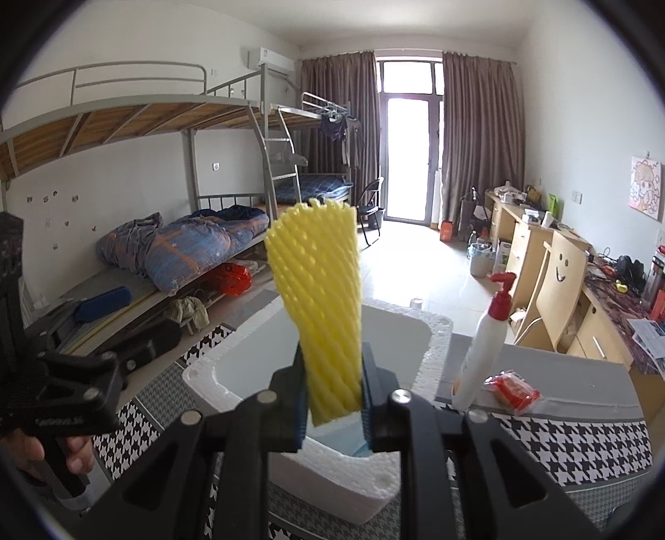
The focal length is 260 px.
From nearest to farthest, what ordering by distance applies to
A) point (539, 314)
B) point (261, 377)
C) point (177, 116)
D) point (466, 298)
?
point (261, 377) < point (539, 314) < point (177, 116) < point (466, 298)

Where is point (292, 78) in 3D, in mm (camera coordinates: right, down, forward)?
(-622, -3159, 2964)

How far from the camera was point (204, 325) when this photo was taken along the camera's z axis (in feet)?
5.126

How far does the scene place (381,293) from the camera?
2.034 meters

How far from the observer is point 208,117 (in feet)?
5.211

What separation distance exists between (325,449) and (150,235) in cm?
185.8

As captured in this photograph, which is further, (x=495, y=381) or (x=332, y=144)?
(x=332, y=144)

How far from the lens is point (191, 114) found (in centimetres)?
135.1

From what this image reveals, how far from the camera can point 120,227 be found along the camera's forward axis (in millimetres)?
1499

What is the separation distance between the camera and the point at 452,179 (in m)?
3.025

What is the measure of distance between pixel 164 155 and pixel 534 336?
3124 millimetres

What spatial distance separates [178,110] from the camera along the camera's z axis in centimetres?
112.0

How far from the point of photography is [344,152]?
305.8cm

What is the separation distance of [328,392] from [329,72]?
429.7cm

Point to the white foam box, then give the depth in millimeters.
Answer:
(437, 353), 184 millimeters

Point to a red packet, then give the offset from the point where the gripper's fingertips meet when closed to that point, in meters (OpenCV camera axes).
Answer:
[513,391], offset (0.264, 0.122, 0.150)

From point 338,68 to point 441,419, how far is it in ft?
14.029

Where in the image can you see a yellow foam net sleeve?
(318, 299)

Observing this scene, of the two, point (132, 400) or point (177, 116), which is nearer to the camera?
point (132, 400)

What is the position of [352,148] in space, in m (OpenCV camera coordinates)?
(0.267, -1.879, 3.193)
